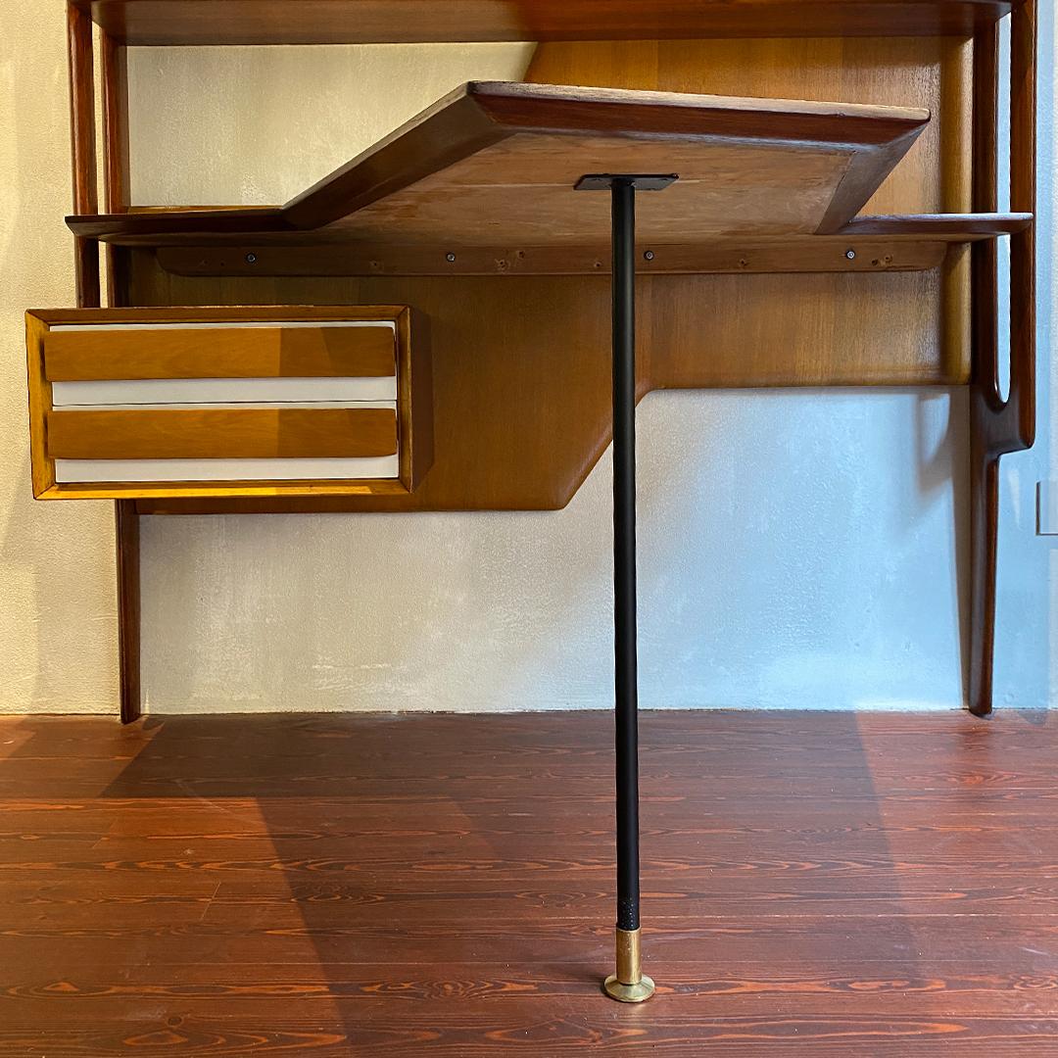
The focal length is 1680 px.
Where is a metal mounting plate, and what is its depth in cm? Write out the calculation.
Location: (625, 177)
Opposite edges: (573, 184), (678, 179)
Apparent size = √((678 − 573)² + (184 − 179)²) = 105 px
Real size ≈ 10.5 cm
Distance = focal length × real size / apparent size = 1680 × 10.5 / 105 = 168.0 cm
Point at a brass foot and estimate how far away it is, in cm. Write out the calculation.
Location: (629, 971)
Opposite edges: (626, 929), (630, 1002)
Apparent size = √((630 − 626)² + (1002 − 929)²) = 73 px
Real size ≈ 7.2 cm
Distance = focal length × real size / apparent size = 1680 × 7.2 / 73 = 165.7 cm
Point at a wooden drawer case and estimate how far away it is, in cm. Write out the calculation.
Location: (226, 401)
Opposite edges: (29, 401), (426, 401)
Apparent size = 426 − 29 = 397 px
Real size ≈ 48.8 cm
Distance = focal length × real size / apparent size = 1680 × 48.8 / 397 = 206.5 cm
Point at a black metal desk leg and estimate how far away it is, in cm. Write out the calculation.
Location: (627, 568)
Opposite edges: (615, 174), (627, 1000)
Apparent size = √((627 − 615)² + (1000 − 174)²) = 826 px
Real size ≈ 82.2 cm
Distance = focal length × real size / apparent size = 1680 × 82.2 / 826 = 167.2 cm
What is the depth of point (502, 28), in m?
2.431
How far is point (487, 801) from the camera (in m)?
2.139
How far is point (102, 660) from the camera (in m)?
2.574
